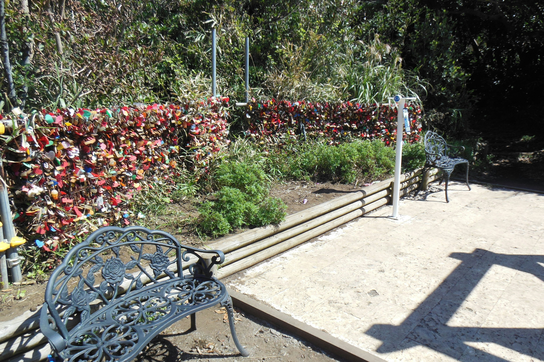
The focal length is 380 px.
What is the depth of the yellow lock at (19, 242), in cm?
257.8
